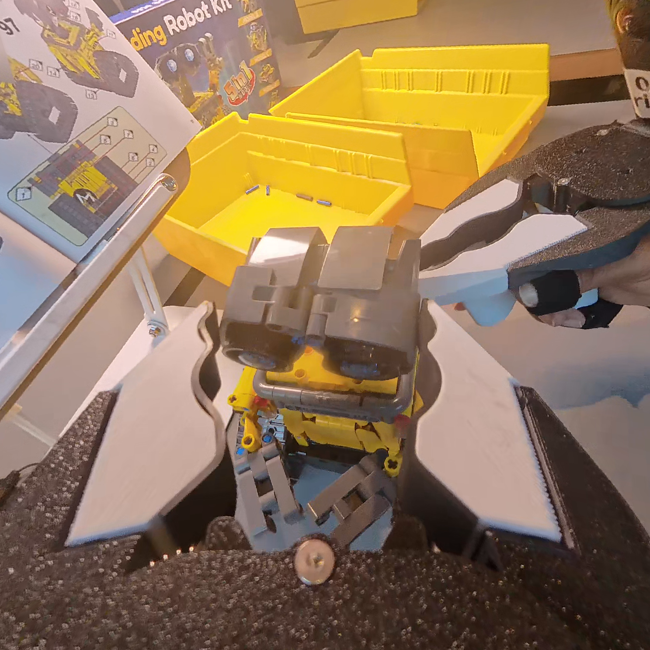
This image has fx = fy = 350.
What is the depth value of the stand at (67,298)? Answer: Roughly 7.6 inches.
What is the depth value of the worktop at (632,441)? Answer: Roughly 9.4 inches.
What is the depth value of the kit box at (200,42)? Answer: Roughly 19.7 inches.
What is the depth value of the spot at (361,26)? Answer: Roughly 32.1 inches.
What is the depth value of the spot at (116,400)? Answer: Roughly 3.4 inches.
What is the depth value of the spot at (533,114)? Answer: Roughly 17.5 inches.
